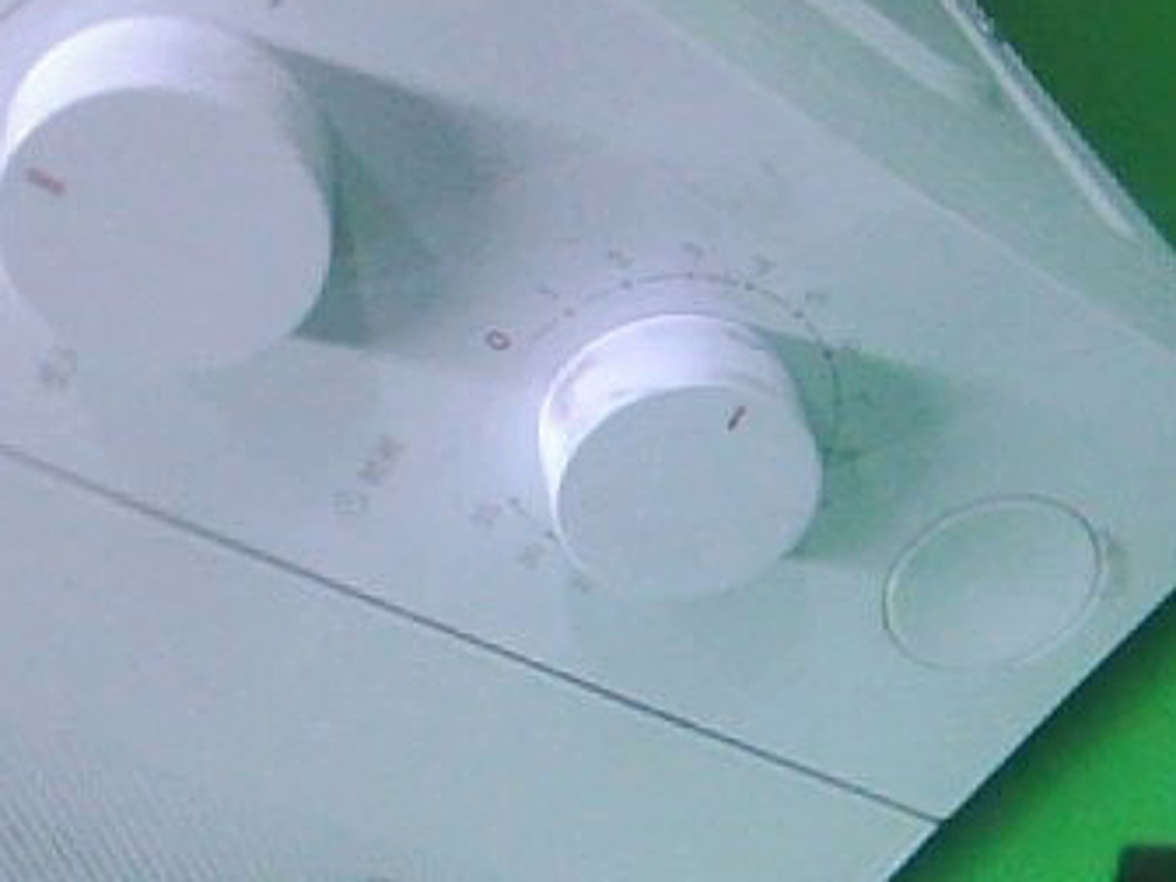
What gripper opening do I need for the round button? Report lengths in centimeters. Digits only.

3.4

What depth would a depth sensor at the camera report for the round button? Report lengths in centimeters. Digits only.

26.6

